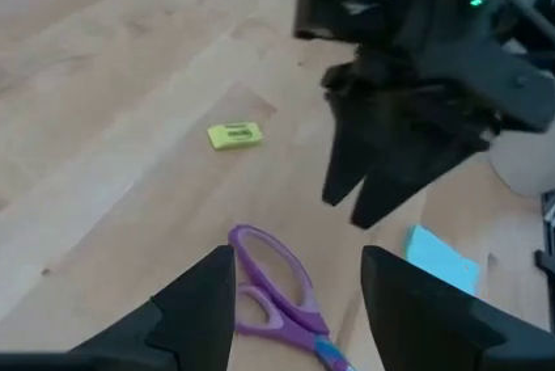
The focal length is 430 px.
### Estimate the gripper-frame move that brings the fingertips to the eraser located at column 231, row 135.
left: 0.038m / down: 0.023m / forward: 0.264m

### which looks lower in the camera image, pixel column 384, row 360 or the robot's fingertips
pixel column 384, row 360

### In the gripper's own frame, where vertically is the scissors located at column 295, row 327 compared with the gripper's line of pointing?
down: 0.133m

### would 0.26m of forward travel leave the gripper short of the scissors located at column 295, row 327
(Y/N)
N

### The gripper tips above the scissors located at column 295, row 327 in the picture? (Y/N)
Y

